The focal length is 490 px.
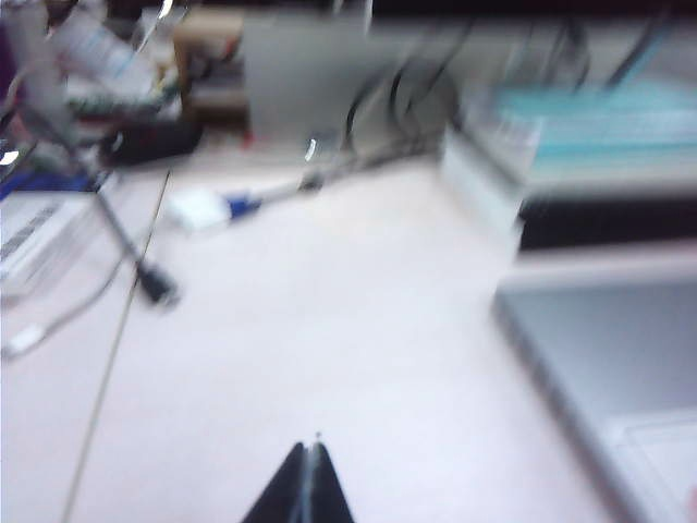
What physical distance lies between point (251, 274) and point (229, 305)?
43 millimetres

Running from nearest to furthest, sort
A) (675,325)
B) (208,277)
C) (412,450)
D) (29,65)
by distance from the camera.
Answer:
(412,450)
(675,325)
(208,277)
(29,65)

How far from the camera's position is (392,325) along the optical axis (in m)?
0.36

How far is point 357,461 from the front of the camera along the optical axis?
0.864ft

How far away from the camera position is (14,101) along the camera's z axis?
52.7 centimetres

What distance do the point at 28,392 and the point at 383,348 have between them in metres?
0.22

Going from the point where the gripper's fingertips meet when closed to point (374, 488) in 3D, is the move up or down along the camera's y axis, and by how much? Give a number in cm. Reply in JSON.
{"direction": "down", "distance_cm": 7.6}

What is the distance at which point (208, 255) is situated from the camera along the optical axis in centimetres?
42.8

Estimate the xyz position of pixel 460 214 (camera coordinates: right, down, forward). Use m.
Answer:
(0.104, -0.050, 0.504)

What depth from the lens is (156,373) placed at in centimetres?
31.3

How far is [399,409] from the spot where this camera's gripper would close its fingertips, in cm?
20.6

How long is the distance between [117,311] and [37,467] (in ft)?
0.42

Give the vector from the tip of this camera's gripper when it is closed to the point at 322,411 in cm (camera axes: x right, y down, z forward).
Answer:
(-1.1, 4.9, 19.6)

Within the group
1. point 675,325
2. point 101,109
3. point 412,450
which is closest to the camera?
point 412,450

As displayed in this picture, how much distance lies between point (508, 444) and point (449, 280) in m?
0.16

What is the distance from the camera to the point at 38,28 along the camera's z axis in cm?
51.1

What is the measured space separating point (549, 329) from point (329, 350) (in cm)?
14.6

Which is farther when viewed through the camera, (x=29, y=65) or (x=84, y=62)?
(x=84, y=62)

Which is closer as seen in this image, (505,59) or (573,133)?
(573,133)

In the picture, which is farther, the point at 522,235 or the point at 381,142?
the point at 381,142

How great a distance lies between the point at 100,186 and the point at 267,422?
33.6cm

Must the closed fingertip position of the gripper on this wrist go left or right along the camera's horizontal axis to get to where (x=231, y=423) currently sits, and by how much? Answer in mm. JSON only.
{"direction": "left", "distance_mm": 63}

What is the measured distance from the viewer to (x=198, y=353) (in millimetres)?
328

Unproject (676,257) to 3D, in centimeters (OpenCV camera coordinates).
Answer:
(28.3, -0.5, 44.1)

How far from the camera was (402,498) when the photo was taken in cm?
24.6

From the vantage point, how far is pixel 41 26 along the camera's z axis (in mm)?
514

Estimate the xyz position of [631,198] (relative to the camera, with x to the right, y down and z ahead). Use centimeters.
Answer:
(24.5, -5.7, 44.5)
